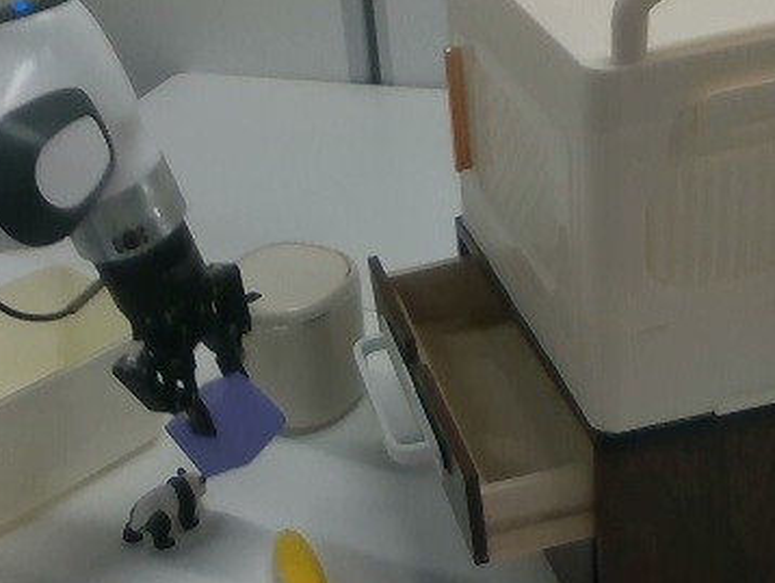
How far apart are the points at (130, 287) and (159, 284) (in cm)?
2.0
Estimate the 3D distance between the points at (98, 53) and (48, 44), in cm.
4.0
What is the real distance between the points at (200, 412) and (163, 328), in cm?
8.1
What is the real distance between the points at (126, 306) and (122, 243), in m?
0.06
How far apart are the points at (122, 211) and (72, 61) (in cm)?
10.8
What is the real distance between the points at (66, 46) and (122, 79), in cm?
5.3
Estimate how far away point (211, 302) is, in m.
1.02
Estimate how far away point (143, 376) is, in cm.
96.6
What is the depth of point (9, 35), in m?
0.83
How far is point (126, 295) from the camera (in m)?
0.96
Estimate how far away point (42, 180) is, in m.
0.81
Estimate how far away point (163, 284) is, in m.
0.95
